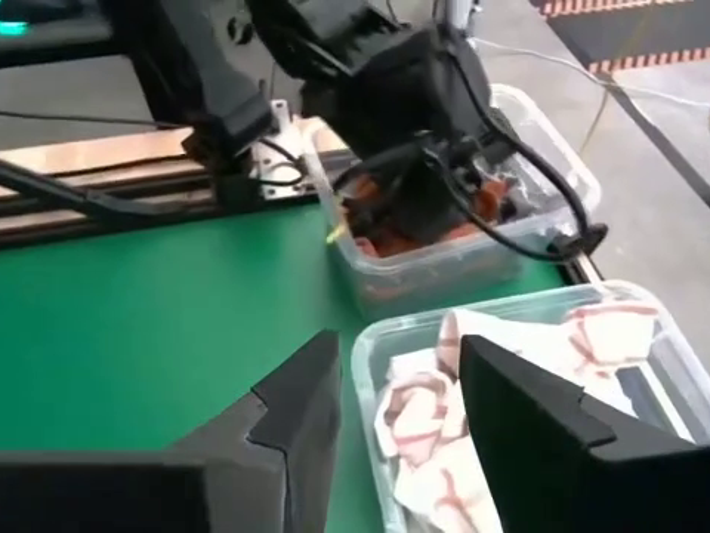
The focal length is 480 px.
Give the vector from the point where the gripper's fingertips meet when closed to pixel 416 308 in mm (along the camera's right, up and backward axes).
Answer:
(57, -27, -420)

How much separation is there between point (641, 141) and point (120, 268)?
2115 millimetres

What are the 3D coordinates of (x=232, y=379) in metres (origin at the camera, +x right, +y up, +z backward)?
(-0.125, -0.116, -0.490)

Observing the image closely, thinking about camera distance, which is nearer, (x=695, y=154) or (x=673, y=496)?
(x=673, y=496)

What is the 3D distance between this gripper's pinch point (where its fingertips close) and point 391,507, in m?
0.23

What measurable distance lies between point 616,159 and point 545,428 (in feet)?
7.10

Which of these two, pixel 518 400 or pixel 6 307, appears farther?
pixel 6 307

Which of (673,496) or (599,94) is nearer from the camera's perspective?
(673,496)

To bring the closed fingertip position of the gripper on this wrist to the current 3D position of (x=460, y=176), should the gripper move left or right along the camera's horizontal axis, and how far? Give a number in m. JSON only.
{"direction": "right", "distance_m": 0.074}

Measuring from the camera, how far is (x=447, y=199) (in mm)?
390

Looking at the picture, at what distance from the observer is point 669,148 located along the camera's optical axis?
1958mm

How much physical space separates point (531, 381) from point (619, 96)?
2.51 meters

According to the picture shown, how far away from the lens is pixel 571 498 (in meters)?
0.06

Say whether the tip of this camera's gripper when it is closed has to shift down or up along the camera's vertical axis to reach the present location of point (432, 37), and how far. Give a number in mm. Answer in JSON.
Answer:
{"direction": "up", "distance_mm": 171}

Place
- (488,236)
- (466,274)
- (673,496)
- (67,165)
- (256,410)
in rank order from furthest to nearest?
(67,165)
(466,274)
(488,236)
(256,410)
(673,496)

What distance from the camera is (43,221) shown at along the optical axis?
22.89 inches

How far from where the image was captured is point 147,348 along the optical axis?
50.6cm

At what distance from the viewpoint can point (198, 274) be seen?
0.56 meters

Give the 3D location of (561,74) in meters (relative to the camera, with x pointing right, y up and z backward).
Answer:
(0.969, 0.900, -2.234)

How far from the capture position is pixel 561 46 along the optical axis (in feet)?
7.76

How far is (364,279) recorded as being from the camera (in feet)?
1.52

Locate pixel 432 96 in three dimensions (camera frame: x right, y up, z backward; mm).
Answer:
(53, 116, -328)

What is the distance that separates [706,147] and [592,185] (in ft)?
6.64

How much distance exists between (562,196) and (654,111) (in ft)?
6.94

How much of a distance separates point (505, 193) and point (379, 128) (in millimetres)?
140

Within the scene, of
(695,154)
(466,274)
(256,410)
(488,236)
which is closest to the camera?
(256,410)

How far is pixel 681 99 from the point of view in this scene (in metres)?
2.15
